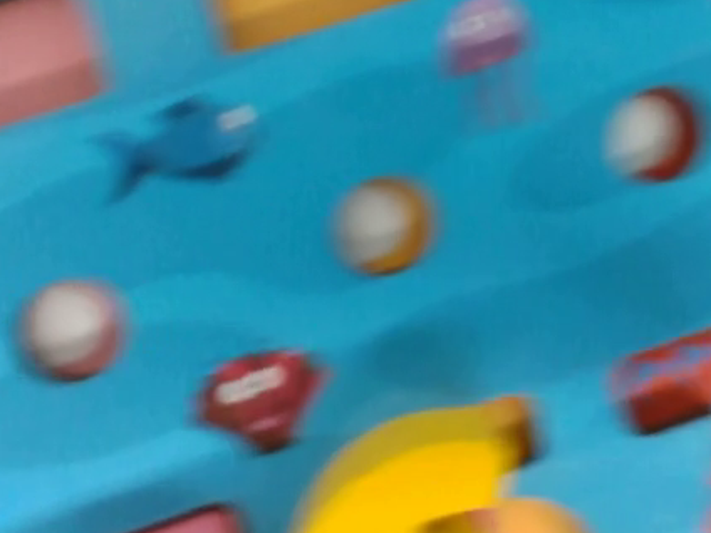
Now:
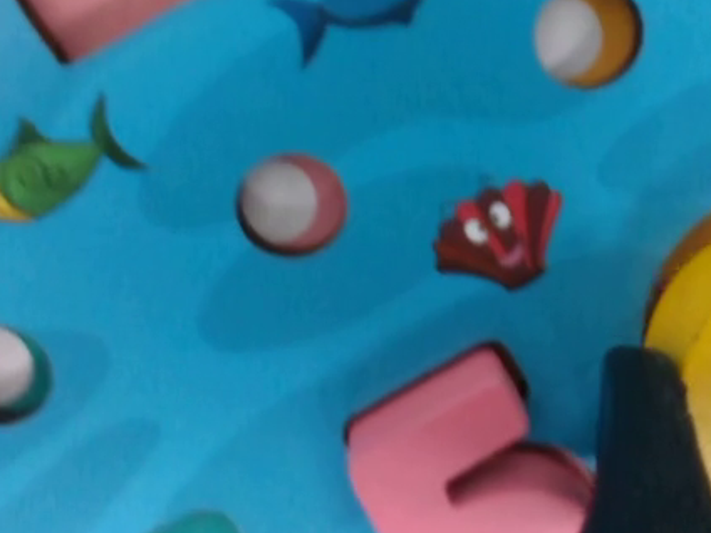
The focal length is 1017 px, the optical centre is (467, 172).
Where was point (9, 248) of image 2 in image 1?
out of view
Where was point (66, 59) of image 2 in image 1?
out of view
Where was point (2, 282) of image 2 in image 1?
out of view
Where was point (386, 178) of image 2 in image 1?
[173, 319]
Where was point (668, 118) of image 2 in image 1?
[446, 316]
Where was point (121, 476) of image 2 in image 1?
out of view
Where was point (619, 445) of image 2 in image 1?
on the gripper
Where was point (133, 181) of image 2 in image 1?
out of view
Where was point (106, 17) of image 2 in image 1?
out of view
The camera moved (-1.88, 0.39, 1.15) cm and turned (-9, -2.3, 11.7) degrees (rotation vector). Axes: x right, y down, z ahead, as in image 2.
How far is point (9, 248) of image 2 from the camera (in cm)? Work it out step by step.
In image 1: out of view, so can't triangulate
Estimated depth ≈ 11.1 cm
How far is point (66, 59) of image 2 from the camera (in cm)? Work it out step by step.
In image 1: out of view, so can't triangulate
Estimated depth ≈ 10.9 cm
